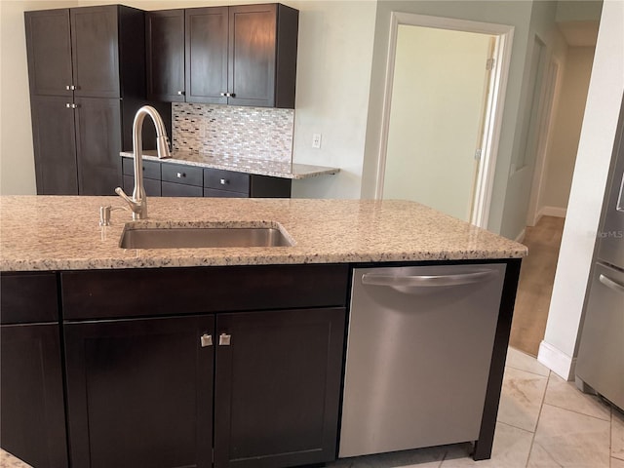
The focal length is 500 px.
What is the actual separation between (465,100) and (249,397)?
154 inches

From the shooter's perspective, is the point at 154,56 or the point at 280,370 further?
the point at 154,56

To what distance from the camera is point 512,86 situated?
394cm

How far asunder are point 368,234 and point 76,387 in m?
1.08

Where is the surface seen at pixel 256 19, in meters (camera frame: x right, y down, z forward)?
(-0.42, -1.64, 3.81)

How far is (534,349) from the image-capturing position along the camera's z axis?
3.00m

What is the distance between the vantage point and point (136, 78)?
4.41m

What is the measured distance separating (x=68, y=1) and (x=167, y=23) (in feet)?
4.74

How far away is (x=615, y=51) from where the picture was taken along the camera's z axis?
2.35 metres

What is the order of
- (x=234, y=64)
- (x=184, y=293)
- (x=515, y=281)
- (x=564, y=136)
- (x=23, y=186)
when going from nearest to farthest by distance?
(x=184, y=293), (x=515, y=281), (x=234, y=64), (x=23, y=186), (x=564, y=136)

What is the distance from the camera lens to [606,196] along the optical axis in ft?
7.87

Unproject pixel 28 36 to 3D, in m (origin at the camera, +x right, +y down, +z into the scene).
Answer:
(-2.61, -1.82, 4.59)

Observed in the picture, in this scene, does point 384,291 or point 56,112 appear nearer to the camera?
point 384,291

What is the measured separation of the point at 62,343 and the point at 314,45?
124 inches

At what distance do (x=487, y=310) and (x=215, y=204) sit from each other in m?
1.25

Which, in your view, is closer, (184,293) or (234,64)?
(184,293)

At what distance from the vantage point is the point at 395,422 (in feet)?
6.07

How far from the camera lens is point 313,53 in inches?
155

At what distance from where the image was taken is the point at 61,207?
2037 millimetres

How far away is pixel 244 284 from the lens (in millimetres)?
1564

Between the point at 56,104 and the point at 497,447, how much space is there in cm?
457

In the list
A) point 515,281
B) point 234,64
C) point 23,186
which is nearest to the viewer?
point 515,281

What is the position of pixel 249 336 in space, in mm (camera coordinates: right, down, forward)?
(-205, 335, 1621)
